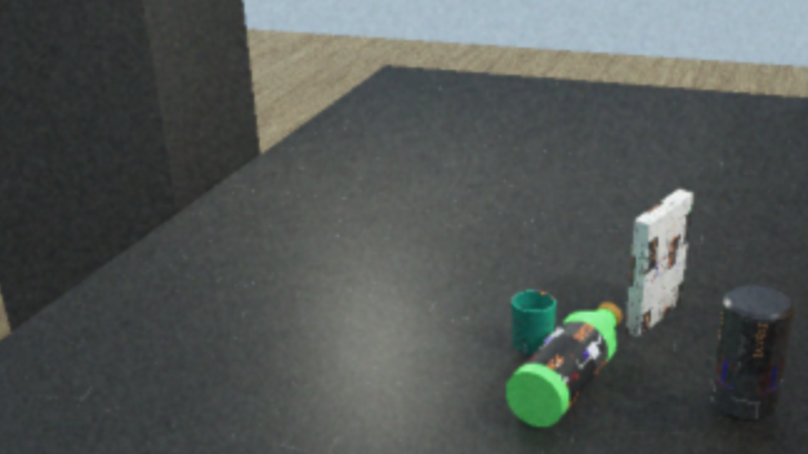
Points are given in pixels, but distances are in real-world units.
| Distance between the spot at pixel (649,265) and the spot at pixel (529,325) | 5.9 inches |
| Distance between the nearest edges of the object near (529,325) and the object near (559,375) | 0.6 inches |
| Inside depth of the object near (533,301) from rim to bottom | 1.9 inches |
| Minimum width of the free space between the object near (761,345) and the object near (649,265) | 4.9 inches |
